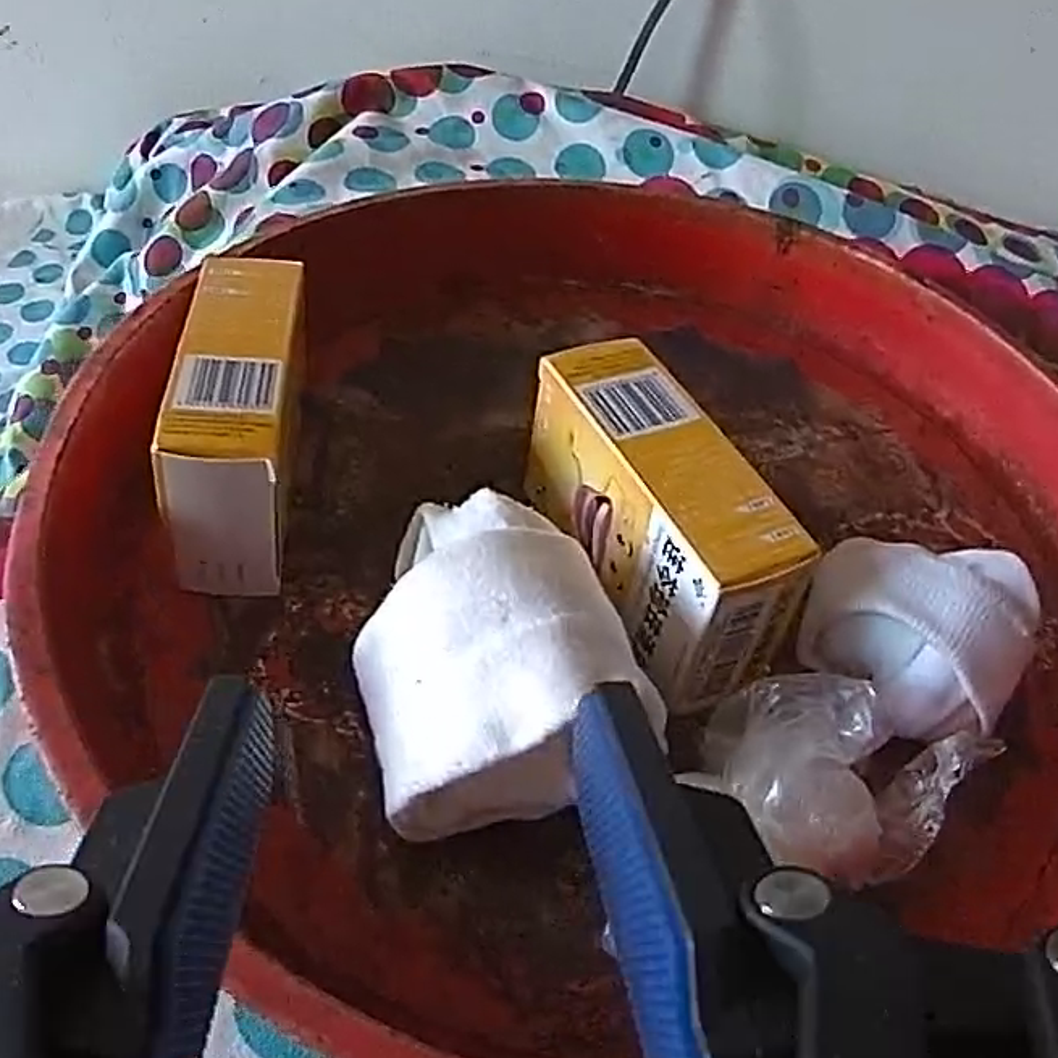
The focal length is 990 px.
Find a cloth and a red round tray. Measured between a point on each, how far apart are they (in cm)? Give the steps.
Cloth: pixel (495, 624), depth ≈ 19.9 cm
Red round tray: pixel (449, 966), depth ≈ 18.6 cm
Offset across the image ≈ 7.3 cm
Depth offset = 19.9 - 18.6 = 1.3 cm
Total distance = √(offset across the image² + depth offset²) = √(7.3² + 1.3²) = 7.4 cm
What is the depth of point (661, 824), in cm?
8.9
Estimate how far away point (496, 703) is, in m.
0.189
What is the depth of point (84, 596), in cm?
23.9
